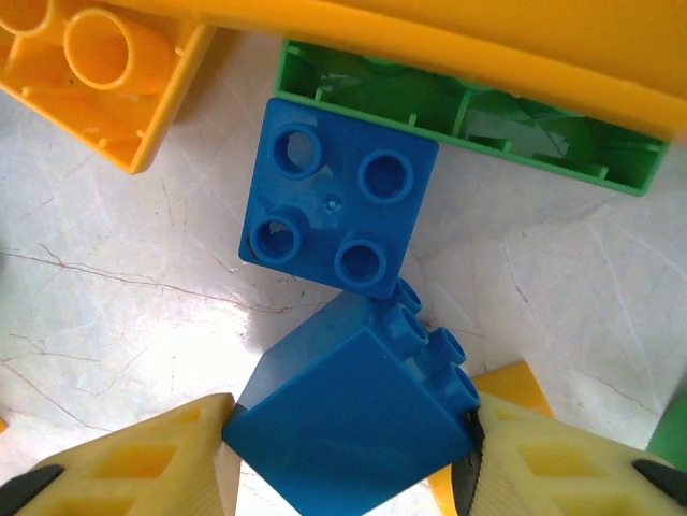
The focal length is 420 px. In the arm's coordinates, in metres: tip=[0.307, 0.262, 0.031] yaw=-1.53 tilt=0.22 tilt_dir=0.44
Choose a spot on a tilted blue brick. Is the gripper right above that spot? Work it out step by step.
Tilted blue brick: pixel (344, 409)
Going straight down, the gripper lands at: (345, 418)
Offset right in the image ≈ 0.001 m
Offset up in the image ≈ 0.012 m
Image right, in the arm's axes = (cos(yaw), sin(yaw)) = (cos(-1.53), sin(-1.53)) = (0.041, -0.999)
Image up, in the arm's axes = (-sin(yaw), cos(yaw)) = (0.999, 0.041)
Move = offset right * image right + offset up * image up = 0.001 * (0.041, -0.999) + 0.012 * (0.999, 0.041) = (0.012, -0.001) m
New position = tip + move = (0.307, 0.262) + (0.012, -0.001) = (0.319, 0.261) m
Length of the move = sqrt(0.012^2 + (-0.001)^2) = 0.012 m
Lined up (within 0.02 m)? 0.012 < 0.02, so yes
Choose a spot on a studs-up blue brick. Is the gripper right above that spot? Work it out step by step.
Studs-up blue brick: pixel (338, 194)
Going straight down, the gripper lands at: (345, 418)
Offset right in the image ≈ 0.000 m
Offset up in the image ≈ 0.050 m
Image right, in the arm's axes = (cos(yaw), sin(yaw)) = (cos(-1.53), sin(-1.53)) = (0.041, -0.999)
Image up, in the arm's axes = (-sin(yaw), cos(yaw)) = (0.999, 0.041)
Move = offset right * image right + offset up * image up = 0.000 * (0.041, -0.999) + 0.050 * (0.999, 0.041) = (0.050, 0.002) m
New position = tip + move = (0.307, 0.262) + (0.050, 0.002) = (0.357, 0.264) m
Length of the move = sqrt(0.050^2 + 0.002^2) = 0.050 m
Lined up (within 0.02 m)? 0.050 >= 0.02, so no
